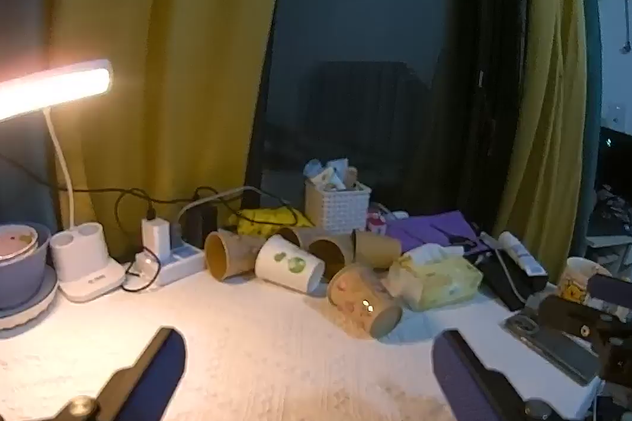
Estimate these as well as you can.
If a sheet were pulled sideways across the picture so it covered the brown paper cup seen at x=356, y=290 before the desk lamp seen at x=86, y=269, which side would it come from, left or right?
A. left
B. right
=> B
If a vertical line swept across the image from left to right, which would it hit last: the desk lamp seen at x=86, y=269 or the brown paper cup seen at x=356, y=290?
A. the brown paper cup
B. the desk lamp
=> A
